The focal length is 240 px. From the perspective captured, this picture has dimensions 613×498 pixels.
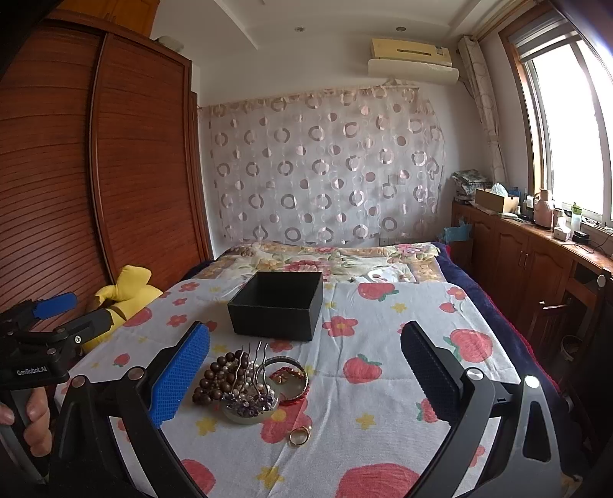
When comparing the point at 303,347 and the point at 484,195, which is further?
the point at 484,195

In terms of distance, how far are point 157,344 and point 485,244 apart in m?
1.952

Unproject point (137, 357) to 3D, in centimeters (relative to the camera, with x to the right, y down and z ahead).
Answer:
(-27.3, 16.2, 28.6)

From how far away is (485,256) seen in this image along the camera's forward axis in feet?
4.597

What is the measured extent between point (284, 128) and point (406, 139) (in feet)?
3.730

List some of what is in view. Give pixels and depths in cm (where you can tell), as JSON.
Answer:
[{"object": "cabinet", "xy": [536, 268]}, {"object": "small dish", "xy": [245, 416], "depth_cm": 20.2}]

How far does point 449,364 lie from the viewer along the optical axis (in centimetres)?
6.7

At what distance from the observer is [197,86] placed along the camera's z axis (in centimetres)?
184.0

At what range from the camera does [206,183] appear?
2237mm

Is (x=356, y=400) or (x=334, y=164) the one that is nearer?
(x=356, y=400)

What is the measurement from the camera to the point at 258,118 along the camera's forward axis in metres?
1.953

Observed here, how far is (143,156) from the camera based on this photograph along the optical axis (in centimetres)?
86.3

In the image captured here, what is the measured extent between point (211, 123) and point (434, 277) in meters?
2.385

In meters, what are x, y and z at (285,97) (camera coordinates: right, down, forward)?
(-0.191, -1.518, 1.853)

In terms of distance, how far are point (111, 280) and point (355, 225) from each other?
1973 mm

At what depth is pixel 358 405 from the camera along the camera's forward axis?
21.7 cm

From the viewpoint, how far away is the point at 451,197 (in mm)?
1918

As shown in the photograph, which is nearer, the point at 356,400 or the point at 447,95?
the point at 356,400
